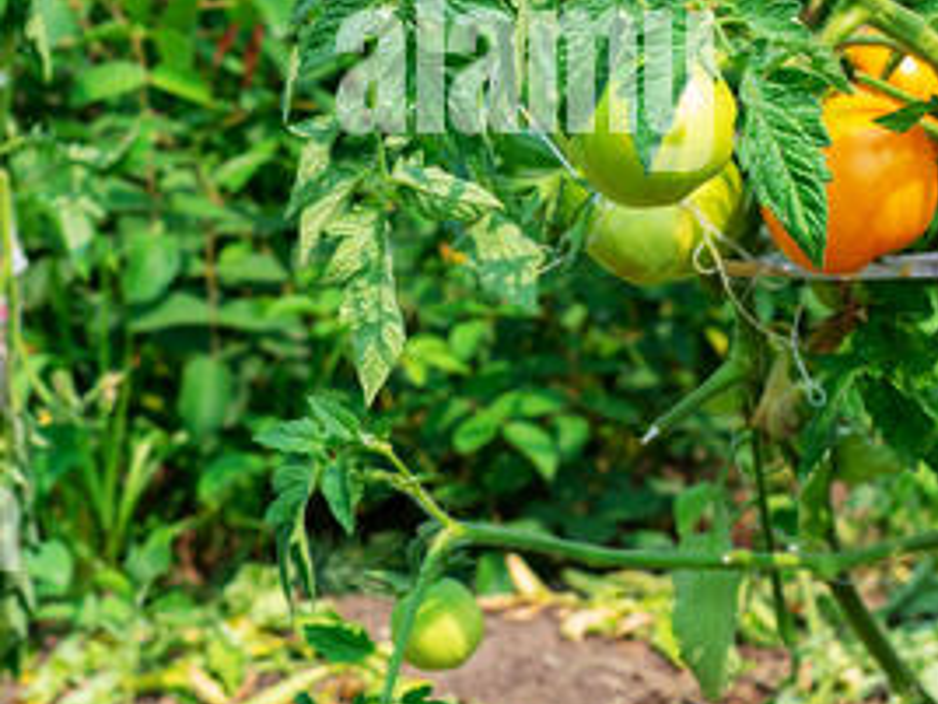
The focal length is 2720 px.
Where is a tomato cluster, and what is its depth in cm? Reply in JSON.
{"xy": [708, 183], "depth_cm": 118.1}
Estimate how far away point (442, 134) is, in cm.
107.6
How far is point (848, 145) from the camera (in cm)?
114.6
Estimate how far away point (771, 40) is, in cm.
100.8
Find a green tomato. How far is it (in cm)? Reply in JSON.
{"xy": [670, 155], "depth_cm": 101.3}
